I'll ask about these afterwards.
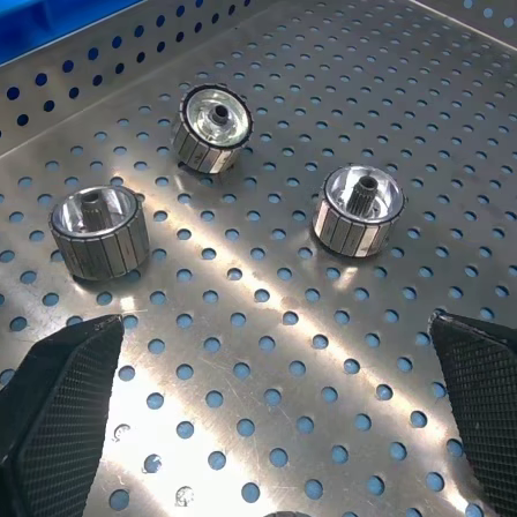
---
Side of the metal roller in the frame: left.
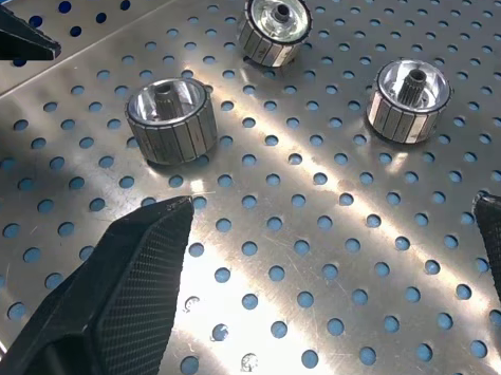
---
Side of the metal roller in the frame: left.
